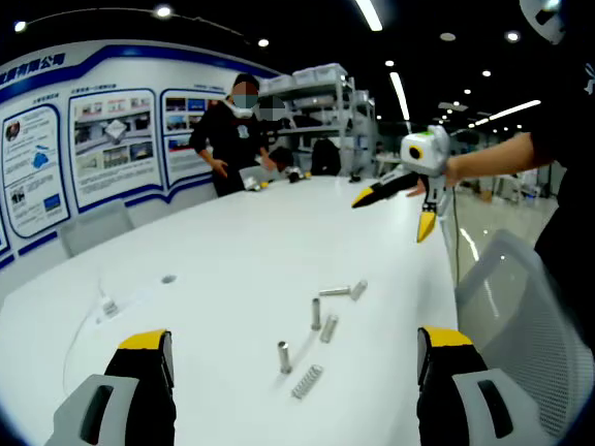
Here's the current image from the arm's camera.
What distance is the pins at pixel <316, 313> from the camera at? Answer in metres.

~0.300 metres

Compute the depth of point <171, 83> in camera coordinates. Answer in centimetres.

~173.7 centimetres

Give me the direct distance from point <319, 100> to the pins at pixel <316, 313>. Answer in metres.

~3.765 metres

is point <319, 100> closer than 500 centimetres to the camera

yes

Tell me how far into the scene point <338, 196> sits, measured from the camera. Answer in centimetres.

~114.3 centimetres

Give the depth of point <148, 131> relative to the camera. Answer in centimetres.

~167.1 centimetres

